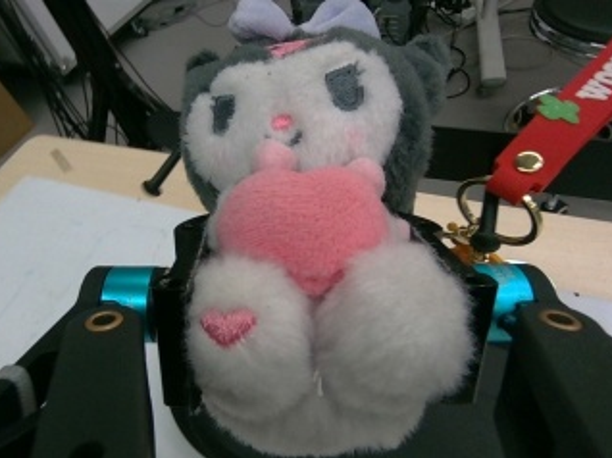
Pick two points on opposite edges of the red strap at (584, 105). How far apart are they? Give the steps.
Physical span ≈ 1.7 cm
Edge pixels: (566, 86), (603, 125)
Span in the image = √((603 − 566)² + (125 − 86)²) = 54 px
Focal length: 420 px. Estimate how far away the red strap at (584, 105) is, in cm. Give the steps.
Distance from the camera = focal length × physical span / span in the image = 420 × 1.7 / 54 = 13.2 cm
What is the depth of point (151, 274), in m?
0.086
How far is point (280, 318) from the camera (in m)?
0.064
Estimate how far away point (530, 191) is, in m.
0.130
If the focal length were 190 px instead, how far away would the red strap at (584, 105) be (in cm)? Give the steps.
Distance from the camera = focal length × physical span / span in the image = 190 × 1.7 / 54 = 6.0 cm
